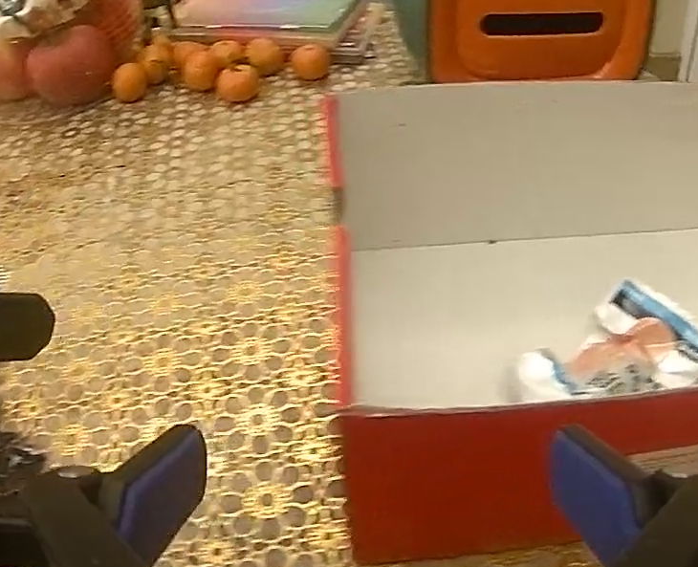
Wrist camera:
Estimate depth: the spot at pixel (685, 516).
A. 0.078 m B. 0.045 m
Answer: A. 0.078 m
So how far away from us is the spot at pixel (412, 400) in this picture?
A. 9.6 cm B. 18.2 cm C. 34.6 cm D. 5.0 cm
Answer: C. 34.6 cm
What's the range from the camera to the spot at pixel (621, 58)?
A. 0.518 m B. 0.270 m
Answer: A. 0.518 m
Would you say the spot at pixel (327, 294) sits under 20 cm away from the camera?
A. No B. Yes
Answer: A. No
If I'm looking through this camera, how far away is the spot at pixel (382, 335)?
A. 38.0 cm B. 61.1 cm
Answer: A. 38.0 cm
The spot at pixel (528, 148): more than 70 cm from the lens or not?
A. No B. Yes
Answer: A. No
